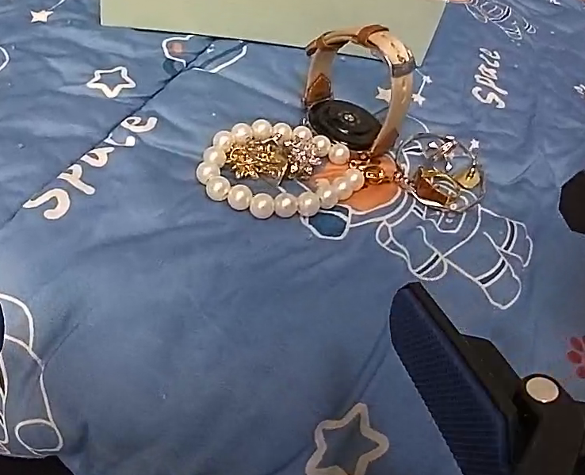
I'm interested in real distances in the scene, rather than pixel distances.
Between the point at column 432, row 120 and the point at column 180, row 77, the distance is 13.8 cm.
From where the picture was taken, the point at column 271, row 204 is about 18.5 cm away.
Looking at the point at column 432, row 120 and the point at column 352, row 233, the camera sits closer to the point at column 352, row 233.
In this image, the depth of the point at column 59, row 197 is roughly 16.5 cm.
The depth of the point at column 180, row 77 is 22.8 cm.
